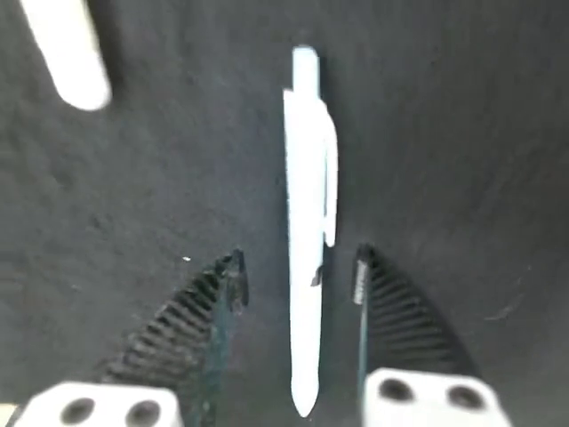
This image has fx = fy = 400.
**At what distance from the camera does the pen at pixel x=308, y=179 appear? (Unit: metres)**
Around 0.12 metres.

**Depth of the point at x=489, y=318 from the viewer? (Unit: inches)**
It's roughly 6 inches from the lens.

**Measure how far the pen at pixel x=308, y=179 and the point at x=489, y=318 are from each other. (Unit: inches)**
Around 4 inches.

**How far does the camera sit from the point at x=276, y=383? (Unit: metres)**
Close to 0.18 metres.

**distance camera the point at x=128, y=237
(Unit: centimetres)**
The depth is 14 centimetres.

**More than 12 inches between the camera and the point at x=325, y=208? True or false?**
False.

